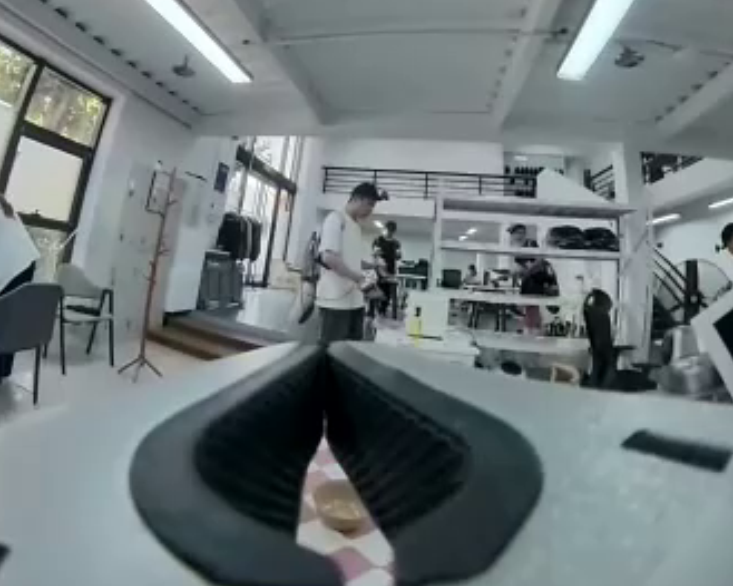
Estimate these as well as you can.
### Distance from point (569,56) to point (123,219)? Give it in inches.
roughly 153.4 in

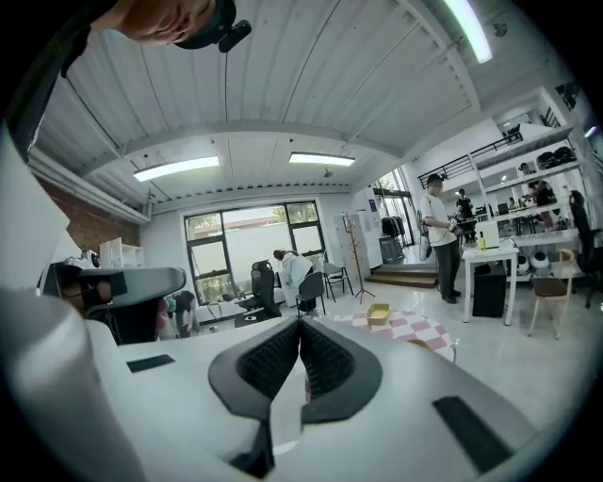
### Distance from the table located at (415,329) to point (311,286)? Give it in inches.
roughly 65.7 in

